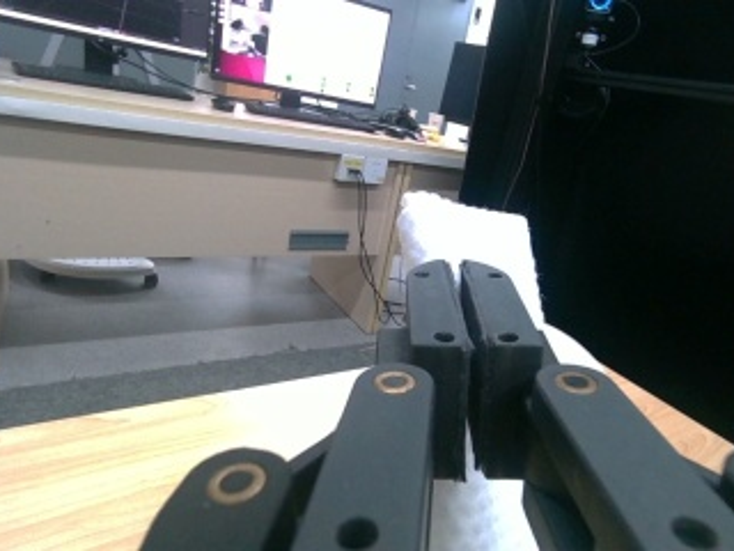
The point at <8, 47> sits 166.5cm from the camera.
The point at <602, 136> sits 145.4cm from the camera.
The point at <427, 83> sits 479.0cm from the camera.
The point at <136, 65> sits 173.5cm from the camera.
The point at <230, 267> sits 230.1cm from the camera.
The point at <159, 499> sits 36.4cm from the camera.
